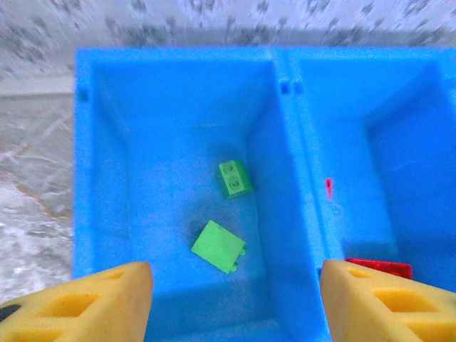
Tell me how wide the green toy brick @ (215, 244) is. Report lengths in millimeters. 39
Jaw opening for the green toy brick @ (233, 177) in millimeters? 29
